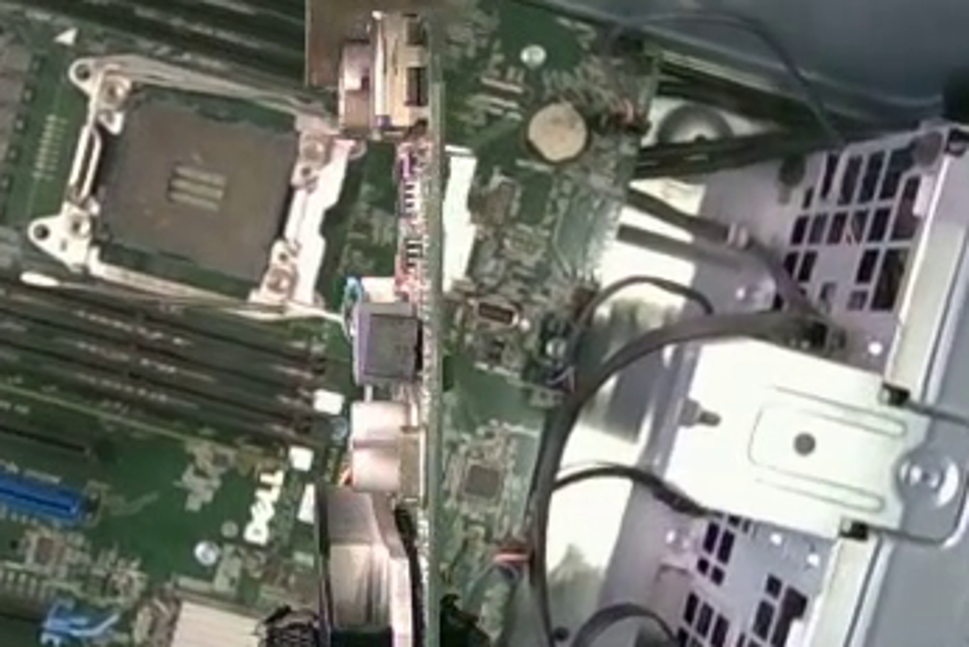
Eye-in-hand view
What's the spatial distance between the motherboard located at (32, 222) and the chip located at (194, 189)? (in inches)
2.2 inches.
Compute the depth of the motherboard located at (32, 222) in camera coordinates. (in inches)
14.8 inches.
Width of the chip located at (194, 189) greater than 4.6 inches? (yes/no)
No.
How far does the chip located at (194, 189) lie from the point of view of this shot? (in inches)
14.8 inches.
